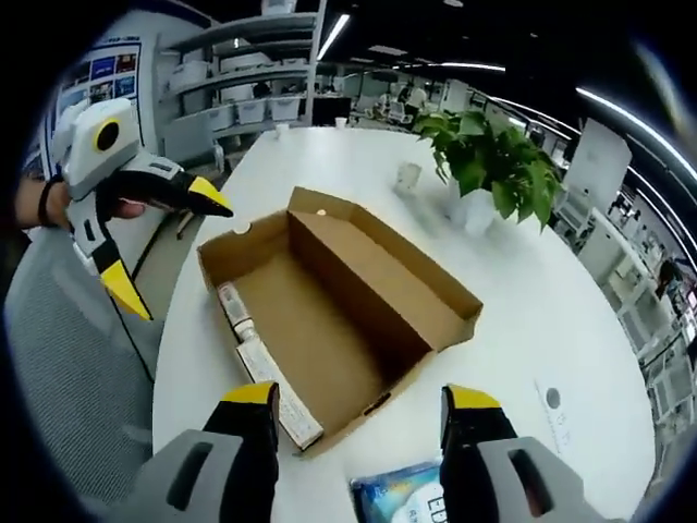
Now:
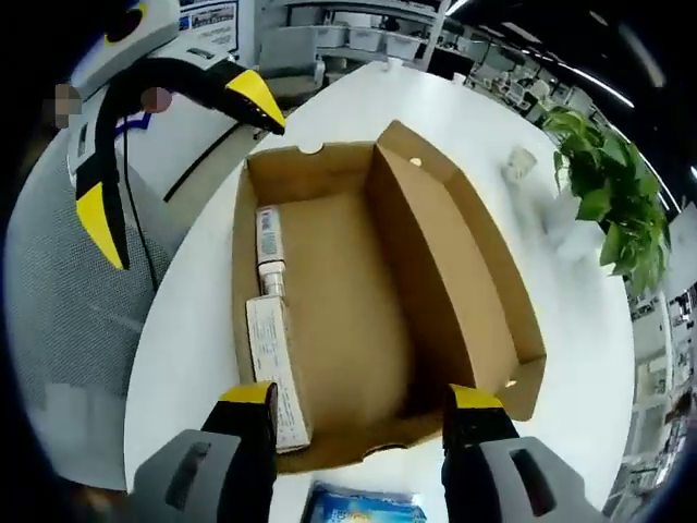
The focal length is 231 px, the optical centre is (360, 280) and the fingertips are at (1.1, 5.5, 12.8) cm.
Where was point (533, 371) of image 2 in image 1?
[474, 318]
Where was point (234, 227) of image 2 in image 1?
[208, 300]
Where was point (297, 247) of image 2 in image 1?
[258, 306]
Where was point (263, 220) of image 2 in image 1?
[225, 294]
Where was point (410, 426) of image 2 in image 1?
[391, 388]
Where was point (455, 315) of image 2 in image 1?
[396, 311]
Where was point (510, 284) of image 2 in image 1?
[432, 273]
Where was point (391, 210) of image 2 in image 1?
[315, 254]
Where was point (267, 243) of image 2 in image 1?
[234, 309]
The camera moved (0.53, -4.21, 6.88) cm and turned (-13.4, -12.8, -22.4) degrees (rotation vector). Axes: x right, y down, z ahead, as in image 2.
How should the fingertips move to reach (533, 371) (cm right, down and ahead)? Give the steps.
Match in image 1: (474, 318)
Lens distortion: too large to triangulate
Estimated depth ≈ 18.3 cm
Right of the camera ≈ 18.6 cm
Down from the camera ≈ 9.8 cm
From the fingertips = (right, down, depth) − fingertips = (18.6, 9.8, 18.3) − (1.1, 5.5, 12.8) = (17.5, 4.3, 5.5) cm
Between the fingers? no
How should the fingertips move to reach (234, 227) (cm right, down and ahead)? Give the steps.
Match in image 1: (208, 300)
Lens distortion: too large to triangulate
Estimated depth ≈ 16.9 cm
Right of the camera ≈ -10.5 cm
Down from the camera ≈ -4.5 cm
From the fingertips = (right, down, depth) − fingertips = (-10.5, -4.5, 16.9) − (1.1, 5.5, 12.8) = (-11.6, -10.0, 4.1) cm
Between the fingers? no
